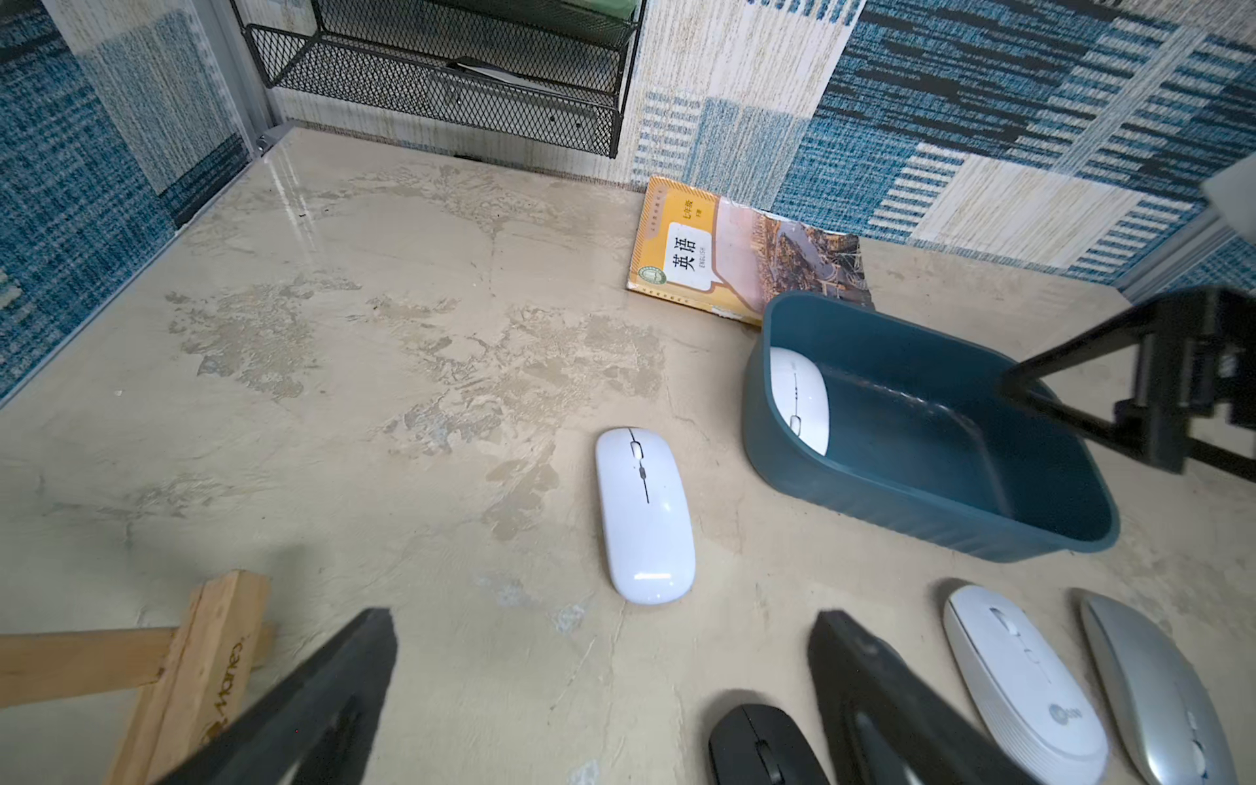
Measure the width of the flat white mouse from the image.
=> 2.2 inches.
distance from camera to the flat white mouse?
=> 10.5 inches.
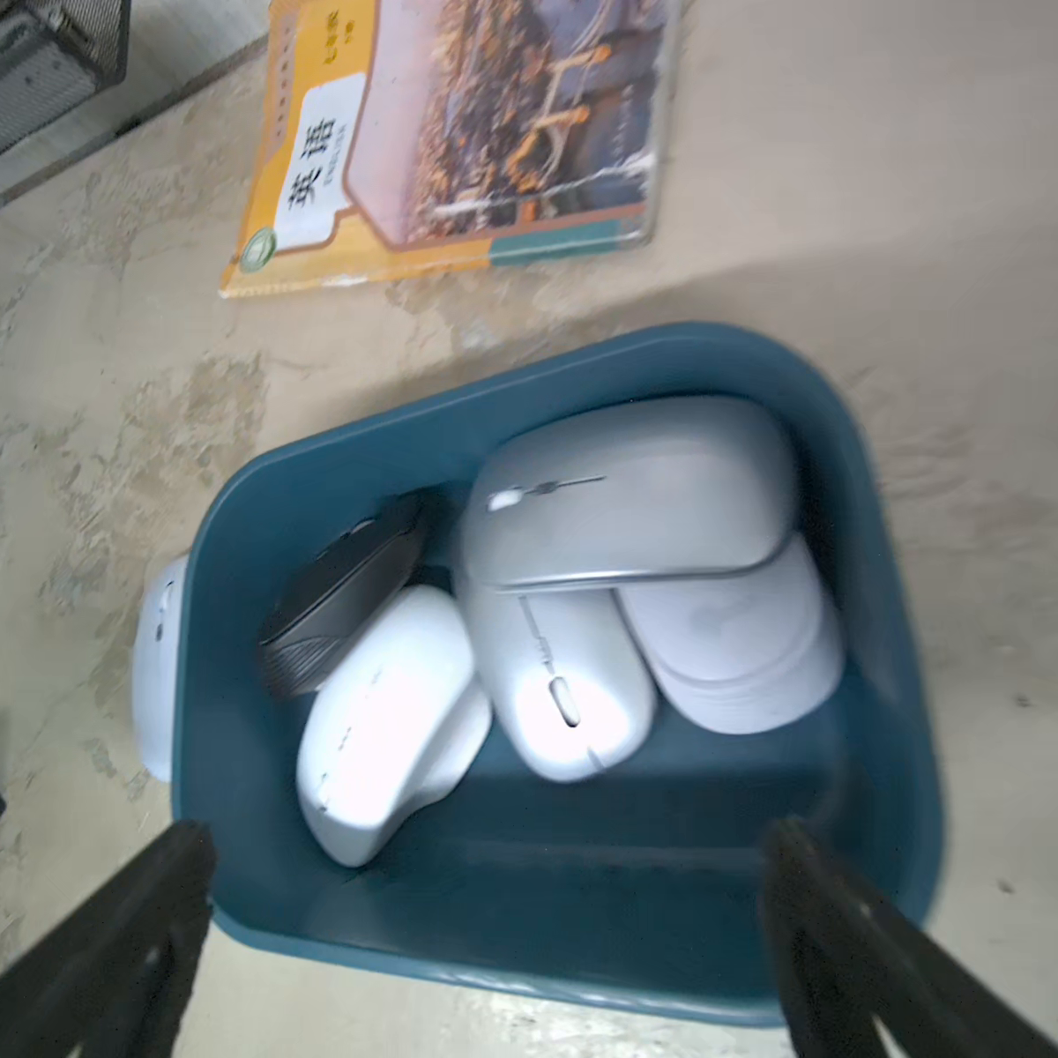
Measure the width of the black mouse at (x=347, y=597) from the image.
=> 1.4 inches.
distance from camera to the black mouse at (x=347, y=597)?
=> 9.2 inches.
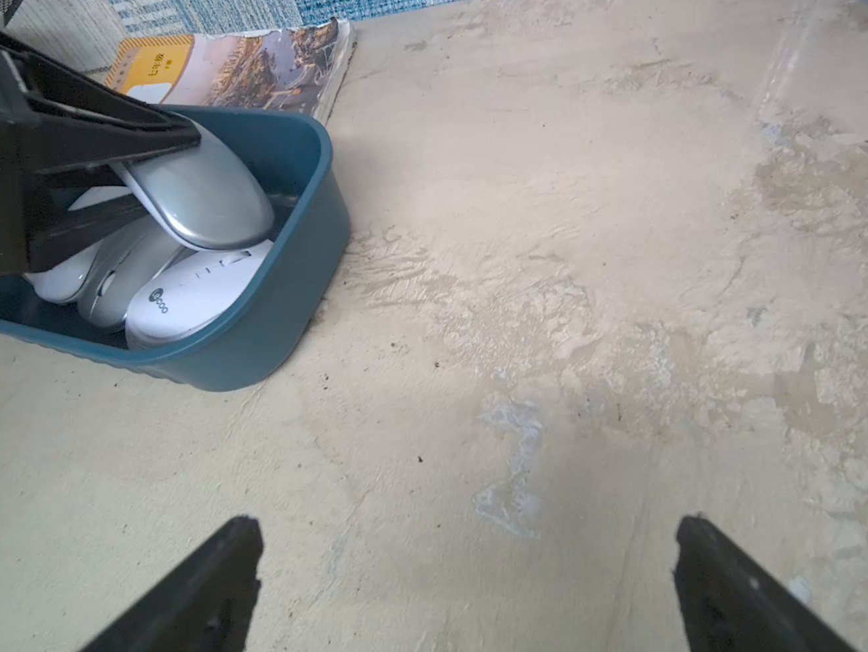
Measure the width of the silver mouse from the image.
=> 2.2 inches.
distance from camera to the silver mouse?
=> 9.3 inches.
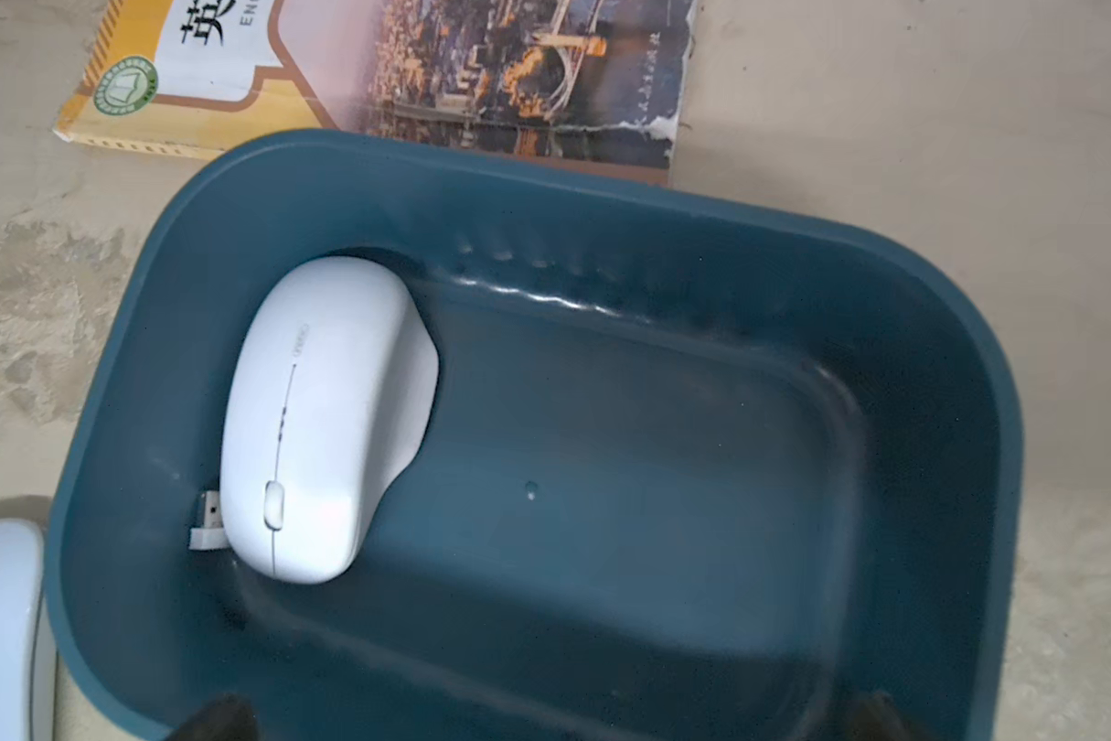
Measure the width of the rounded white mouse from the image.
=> 2.6 inches.
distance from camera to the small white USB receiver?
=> 8.7 inches.
